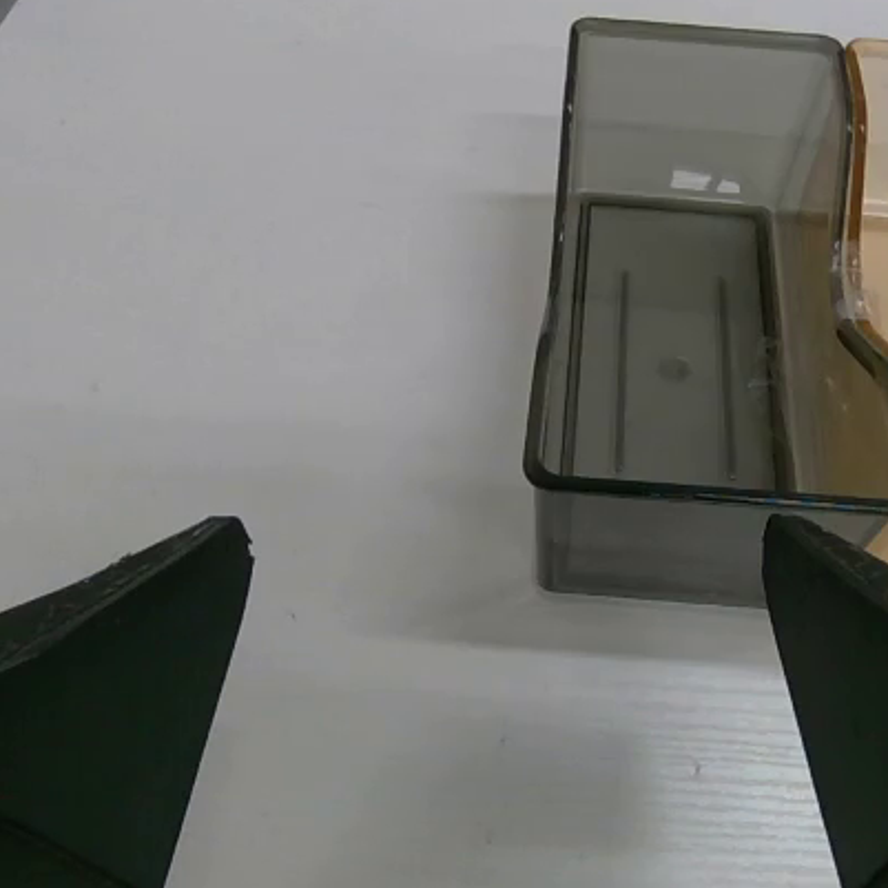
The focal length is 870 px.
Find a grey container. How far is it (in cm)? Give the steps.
Pixel: (707, 393)
Edges: (713, 602), (752, 32)
Size in pixels = sqrt((752 - 713)^2 + (602 - 32)^2) = 571 px
Actual size: about 16.5 cm
Distance = focal length * actual size / size in pixels = 870 * 16.5 / 571 = 25.1 cm
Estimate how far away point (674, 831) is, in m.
0.198
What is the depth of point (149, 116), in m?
0.329
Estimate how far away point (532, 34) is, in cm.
36.1
